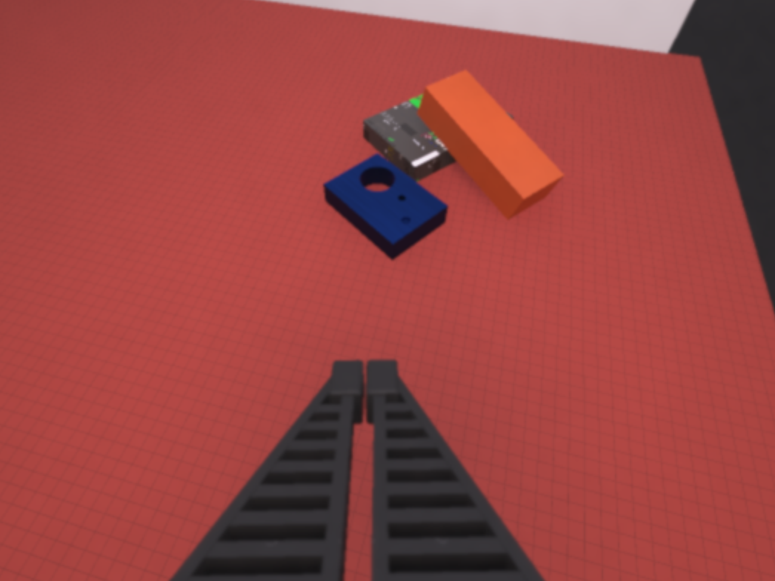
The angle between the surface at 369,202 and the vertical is 90 deg.
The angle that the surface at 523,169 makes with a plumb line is 76 deg.
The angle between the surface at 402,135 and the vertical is 90 deg.
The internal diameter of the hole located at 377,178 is 3.2 centimetres.
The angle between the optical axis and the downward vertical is 34 deg.
